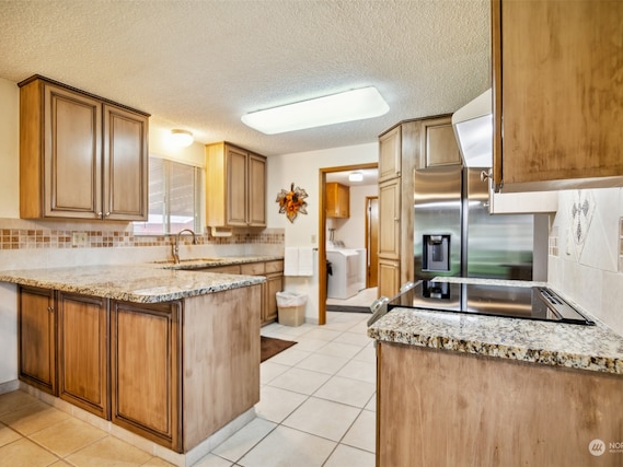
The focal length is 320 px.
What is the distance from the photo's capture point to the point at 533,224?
2.45m

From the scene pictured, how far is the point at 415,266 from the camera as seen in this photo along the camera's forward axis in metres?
3.01

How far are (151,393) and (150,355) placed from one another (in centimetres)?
19

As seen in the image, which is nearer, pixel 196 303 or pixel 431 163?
pixel 196 303

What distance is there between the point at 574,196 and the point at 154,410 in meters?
2.22

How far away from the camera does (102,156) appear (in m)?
2.68

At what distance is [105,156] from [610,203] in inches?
125

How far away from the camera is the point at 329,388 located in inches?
95.9

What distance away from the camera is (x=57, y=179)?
95.3 inches

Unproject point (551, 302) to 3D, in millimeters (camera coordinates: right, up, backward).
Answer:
(983, -283, -1300)

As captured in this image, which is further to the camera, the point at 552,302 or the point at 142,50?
the point at 142,50

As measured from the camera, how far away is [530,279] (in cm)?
246

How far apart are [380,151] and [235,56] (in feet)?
6.57

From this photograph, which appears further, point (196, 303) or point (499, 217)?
point (499, 217)

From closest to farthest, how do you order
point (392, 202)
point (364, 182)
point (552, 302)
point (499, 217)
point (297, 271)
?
point (552, 302)
point (499, 217)
point (392, 202)
point (297, 271)
point (364, 182)

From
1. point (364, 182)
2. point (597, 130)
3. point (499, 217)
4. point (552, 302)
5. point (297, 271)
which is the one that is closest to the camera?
point (597, 130)

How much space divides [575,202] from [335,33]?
1474 millimetres

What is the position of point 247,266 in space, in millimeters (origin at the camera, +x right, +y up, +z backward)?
(-758, -394, -3896)

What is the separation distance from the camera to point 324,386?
2.47 meters

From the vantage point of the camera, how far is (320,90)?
8.16 ft

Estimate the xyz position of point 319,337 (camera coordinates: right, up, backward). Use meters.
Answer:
(0.09, -1.19, -3.70)

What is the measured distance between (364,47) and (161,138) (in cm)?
253

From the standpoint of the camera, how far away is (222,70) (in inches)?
87.7
